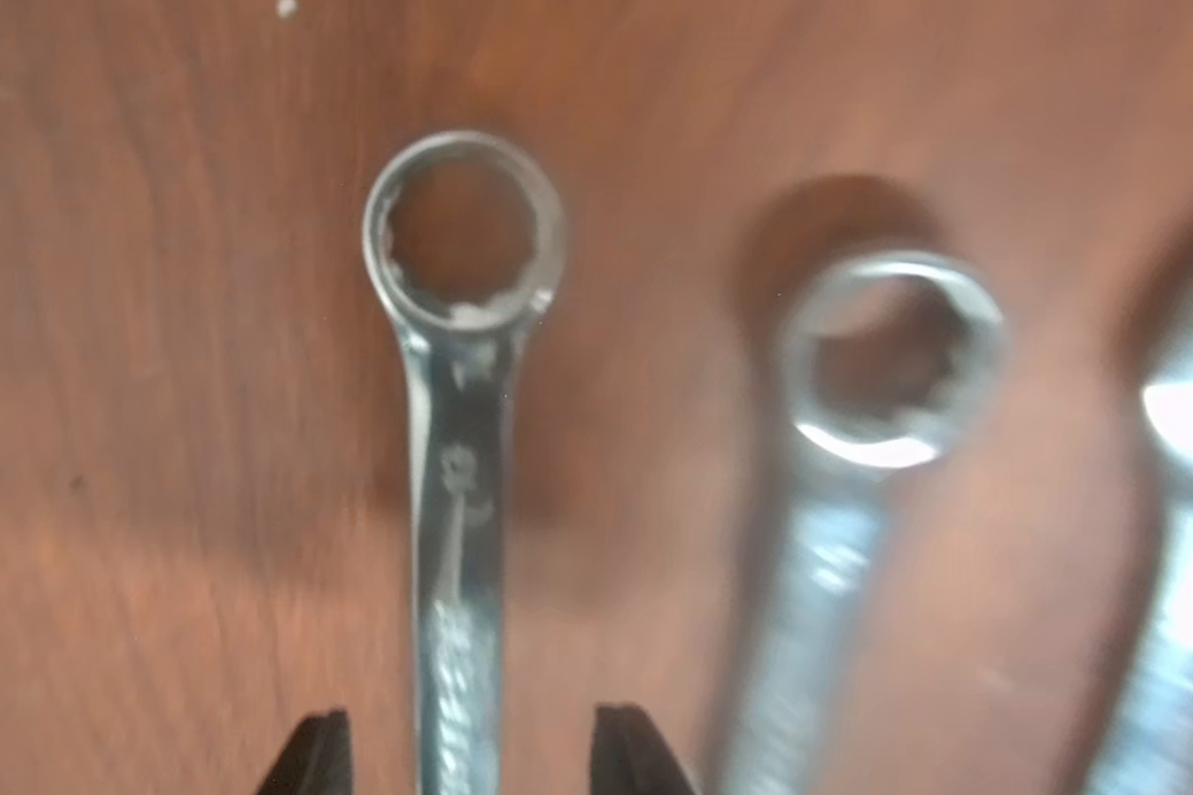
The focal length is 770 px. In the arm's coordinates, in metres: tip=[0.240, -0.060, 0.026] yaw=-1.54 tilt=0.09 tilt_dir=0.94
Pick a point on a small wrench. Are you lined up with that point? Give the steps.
Small wrench: pixel (843, 453)
Going straight down, the gripper lands at: (489, 648)
Offset right in the picture ≈ 0.041 m
Offset up in the picture ≈ 0.032 m
Picture right, in the arm's axes = (cos(yaw), sin(yaw)) = (cos(-1.54), sin(-1.54)) = (0.031, -1.000)
Picture up, in the arm's axes = (-sin(yaw), cos(yaw)) = (1.000, 0.031)
Move = offset right × picture right + offset up × picture up = 0.041 × (0.031, -1.000) + 0.032 × (1.000, 0.031) = (0.033, -0.040) m
Target = tip + move = (0.240, -0.060) + (0.033, -0.040) = (0.273, -0.100) m
Distance to move = √(0.033² + (-0.040)²) = 0.052 m
Lined up (within 0.02 m)? 0.052 ≥ 0.02, so no
